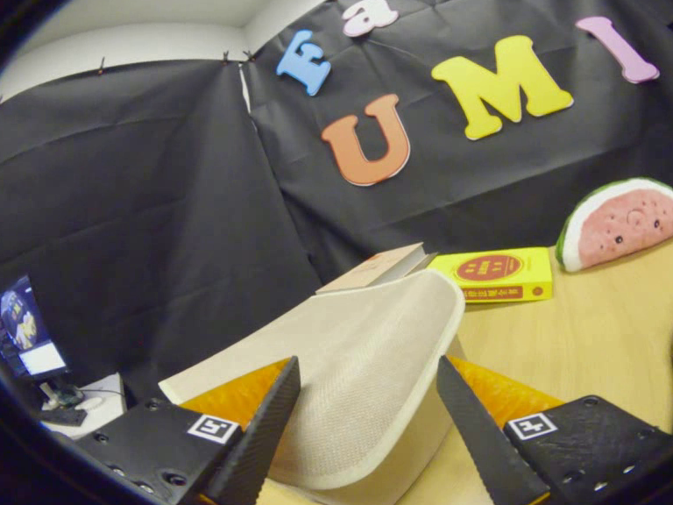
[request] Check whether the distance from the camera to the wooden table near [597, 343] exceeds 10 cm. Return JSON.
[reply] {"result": true}
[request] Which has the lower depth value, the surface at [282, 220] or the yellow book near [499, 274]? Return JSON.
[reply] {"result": "yellow book near [499, 274]"}
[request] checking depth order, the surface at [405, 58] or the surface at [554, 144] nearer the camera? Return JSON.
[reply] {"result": "surface at [554, 144]"}
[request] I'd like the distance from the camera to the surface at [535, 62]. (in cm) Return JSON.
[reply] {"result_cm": 46.9}
